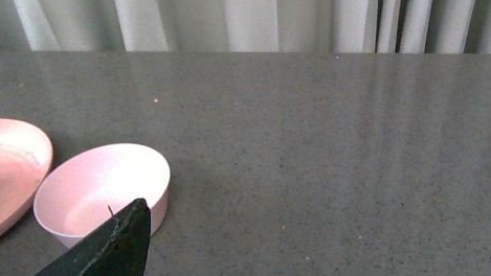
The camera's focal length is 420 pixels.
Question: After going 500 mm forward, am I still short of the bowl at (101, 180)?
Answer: No.

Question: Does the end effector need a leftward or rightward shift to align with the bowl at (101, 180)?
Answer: left

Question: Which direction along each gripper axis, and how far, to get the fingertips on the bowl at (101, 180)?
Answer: 201 mm left, 200 mm down and 259 mm forward.

